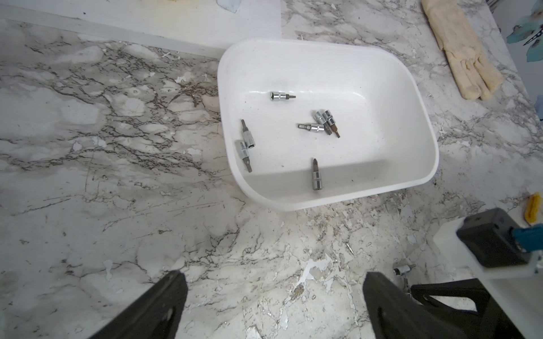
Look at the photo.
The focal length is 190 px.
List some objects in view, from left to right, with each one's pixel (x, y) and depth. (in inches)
1. silver screwdriver bit socket: [242, 149], 8.8 in
2. silver screwdriver bit socket: [248, 138], 8.7 in
3. silver screwdriver bit socket: [275, 96], 9.6 in
4. silver screwdriver bit socket: [315, 128], 10.0 in
5. silver screwdriver bit socket: [316, 177], 9.4 in
6. silver screwdriver bit socket: [318, 117], 10.1 in
7. silver screwdriver bit socket: [327, 114], 10.1 in
8. white plastic tub: [387, 142], 11.0 in
9. beige work glove: [475, 77], 15.0 in

